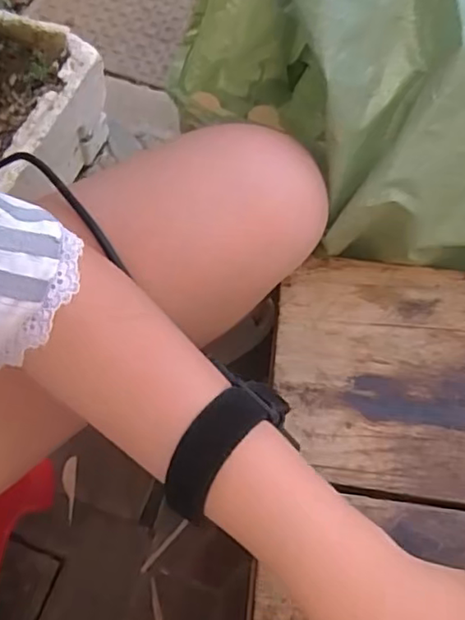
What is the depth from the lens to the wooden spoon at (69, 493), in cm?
70.2
